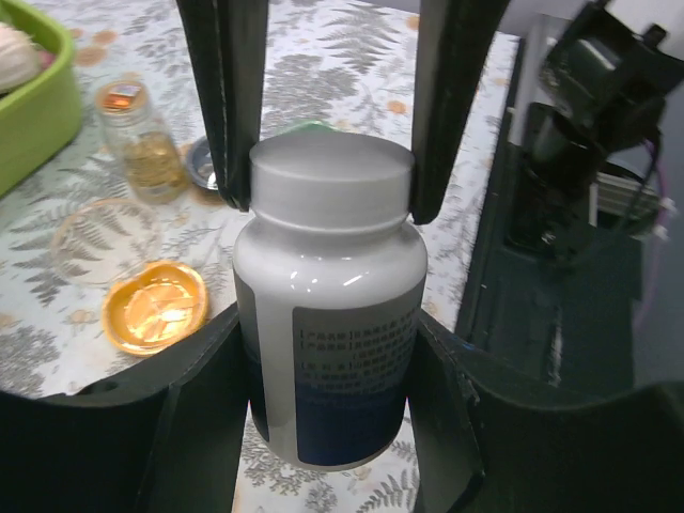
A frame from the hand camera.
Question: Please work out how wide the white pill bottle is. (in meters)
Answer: 0.045 m, roughly.

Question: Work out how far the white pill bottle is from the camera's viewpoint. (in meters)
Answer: It's 0.091 m away.

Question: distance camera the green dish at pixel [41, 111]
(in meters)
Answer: 0.349 m from the camera.

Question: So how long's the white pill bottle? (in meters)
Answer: 0.092 m.

